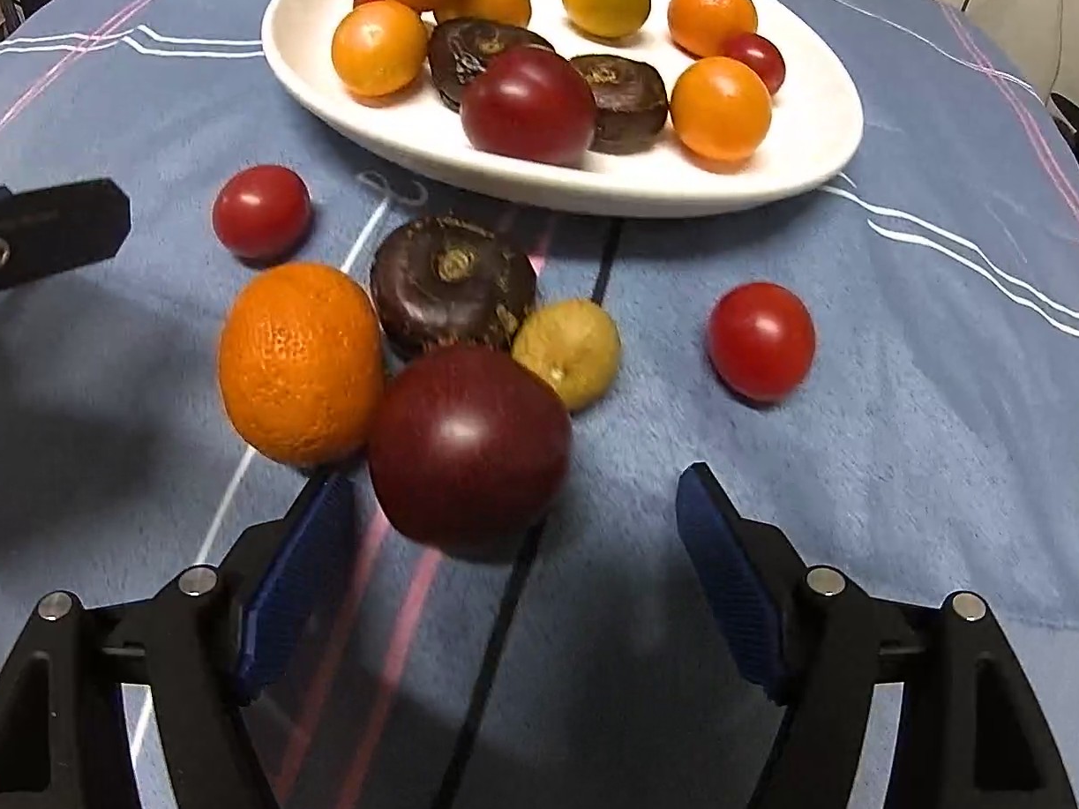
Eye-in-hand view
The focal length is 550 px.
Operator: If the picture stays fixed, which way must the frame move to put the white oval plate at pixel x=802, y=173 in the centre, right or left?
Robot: right
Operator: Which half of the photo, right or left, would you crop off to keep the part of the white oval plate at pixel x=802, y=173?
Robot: left
